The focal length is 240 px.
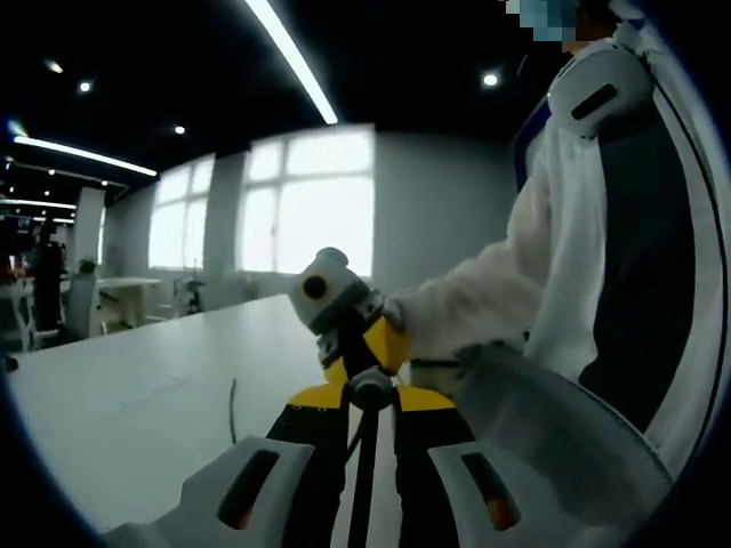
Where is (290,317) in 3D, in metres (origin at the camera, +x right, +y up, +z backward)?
(-0.442, -0.238, -1.297)

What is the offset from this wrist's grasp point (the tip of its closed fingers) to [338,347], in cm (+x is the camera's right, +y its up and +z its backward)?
(-3.0, -0.4, -8.8)

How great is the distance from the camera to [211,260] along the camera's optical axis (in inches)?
108.64

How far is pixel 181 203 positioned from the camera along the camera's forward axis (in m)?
2.836

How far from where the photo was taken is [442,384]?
1.873m

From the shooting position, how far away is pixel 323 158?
254.2cm

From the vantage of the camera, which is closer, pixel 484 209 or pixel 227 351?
pixel 227 351

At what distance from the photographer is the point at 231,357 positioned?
0.672 m

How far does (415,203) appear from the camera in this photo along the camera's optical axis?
2.431m

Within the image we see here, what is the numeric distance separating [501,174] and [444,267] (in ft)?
4.250

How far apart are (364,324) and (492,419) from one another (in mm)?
204

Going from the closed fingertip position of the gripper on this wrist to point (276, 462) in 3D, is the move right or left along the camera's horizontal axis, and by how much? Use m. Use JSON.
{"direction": "left", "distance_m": 0.028}

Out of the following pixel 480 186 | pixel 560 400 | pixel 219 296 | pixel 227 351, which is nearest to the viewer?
pixel 560 400

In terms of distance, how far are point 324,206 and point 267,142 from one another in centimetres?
129.8

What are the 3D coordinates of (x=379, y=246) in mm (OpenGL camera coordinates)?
(108, 308, -2503)

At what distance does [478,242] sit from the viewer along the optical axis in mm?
2358

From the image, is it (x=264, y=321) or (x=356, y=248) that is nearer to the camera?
(x=264, y=321)

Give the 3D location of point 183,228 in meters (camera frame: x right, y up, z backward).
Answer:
(-2.832, 0.711, -2.840)

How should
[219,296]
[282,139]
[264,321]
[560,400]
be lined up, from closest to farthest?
1. [560,400]
2. [264,321]
3. [219,296]
4. [282,139]

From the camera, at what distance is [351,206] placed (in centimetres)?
253.3

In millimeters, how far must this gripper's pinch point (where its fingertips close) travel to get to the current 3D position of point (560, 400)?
187

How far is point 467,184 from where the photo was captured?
92.16 inches

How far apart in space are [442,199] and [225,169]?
112.35 inches

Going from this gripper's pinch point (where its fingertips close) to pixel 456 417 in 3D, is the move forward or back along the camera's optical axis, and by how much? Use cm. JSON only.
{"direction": "back", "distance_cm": 4.4}

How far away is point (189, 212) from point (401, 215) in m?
3.084

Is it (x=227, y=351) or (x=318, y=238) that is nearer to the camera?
(x=227, y=351)

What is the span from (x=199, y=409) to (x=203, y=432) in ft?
0.276
